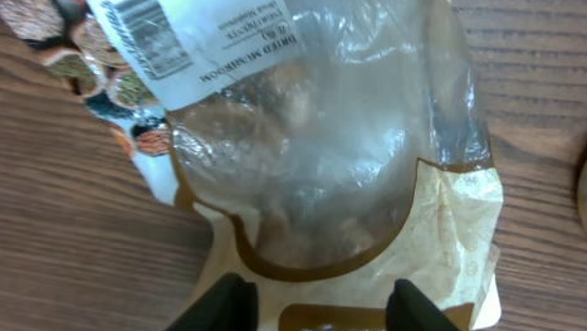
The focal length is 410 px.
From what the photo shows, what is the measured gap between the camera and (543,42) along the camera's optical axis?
0.522 ft

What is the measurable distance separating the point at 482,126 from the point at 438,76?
0.023 m

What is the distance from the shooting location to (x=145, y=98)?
0.132 metres

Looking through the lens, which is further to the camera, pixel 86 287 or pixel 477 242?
pixel 86 287

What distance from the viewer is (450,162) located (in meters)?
0.133

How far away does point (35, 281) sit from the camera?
20.5cm

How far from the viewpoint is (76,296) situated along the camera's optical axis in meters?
0.205

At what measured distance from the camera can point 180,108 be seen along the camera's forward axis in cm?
13.5

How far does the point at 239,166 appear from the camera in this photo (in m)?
0.148

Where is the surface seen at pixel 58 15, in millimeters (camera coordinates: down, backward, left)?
(-44, -121, 68)

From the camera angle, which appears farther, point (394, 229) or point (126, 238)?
point (126, 238)

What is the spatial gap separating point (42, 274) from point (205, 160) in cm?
12.0

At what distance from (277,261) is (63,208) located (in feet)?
0.365

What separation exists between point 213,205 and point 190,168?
0.019 metres

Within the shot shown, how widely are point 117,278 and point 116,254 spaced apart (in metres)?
0.012

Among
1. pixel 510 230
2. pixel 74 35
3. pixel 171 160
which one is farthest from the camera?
pixel 510 230

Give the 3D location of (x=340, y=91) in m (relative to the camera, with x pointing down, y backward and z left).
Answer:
(-0.025, -0.135, -0.016)

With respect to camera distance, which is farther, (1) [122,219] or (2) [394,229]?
(1) [122,219]

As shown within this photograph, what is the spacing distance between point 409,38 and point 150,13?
7.9 centimetres

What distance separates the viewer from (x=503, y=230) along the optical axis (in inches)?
7.02

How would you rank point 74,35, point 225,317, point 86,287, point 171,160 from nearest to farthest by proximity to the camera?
point 225,317 → point 74,35 → point 171,160 → point 86,287

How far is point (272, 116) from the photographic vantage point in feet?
0.456

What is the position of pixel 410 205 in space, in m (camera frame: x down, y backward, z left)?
(0.014, -0.139, -0.040)
